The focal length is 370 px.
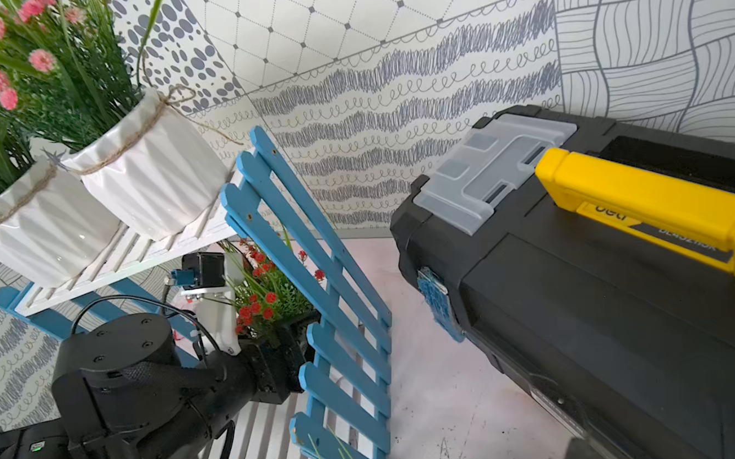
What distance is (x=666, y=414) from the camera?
0.172 metres

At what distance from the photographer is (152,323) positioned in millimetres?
273

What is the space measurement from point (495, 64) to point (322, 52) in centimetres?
20.5

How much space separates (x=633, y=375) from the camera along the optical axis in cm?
18.5

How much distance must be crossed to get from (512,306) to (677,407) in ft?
0.320

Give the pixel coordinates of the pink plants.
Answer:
(25, 60)

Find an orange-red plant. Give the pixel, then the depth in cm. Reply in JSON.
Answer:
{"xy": [265, 296], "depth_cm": 37.0}

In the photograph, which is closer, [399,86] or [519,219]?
[519,219]

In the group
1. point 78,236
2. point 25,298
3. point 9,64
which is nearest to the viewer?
point 9,64

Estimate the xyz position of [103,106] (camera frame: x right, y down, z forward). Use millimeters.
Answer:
(-177, -76, 259)

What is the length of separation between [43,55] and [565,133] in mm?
352

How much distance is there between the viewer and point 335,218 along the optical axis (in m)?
0.699

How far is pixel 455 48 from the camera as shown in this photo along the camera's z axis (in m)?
0.400

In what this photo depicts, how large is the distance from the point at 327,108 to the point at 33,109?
33.1 cm

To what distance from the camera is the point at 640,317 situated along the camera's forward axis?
196 mm

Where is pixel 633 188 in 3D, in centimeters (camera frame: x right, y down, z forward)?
(14.4, -2.0, 19.7)

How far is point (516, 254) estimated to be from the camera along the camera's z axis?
0.848 ft

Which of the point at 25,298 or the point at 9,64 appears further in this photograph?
the point at 25,298

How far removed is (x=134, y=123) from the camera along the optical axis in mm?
268
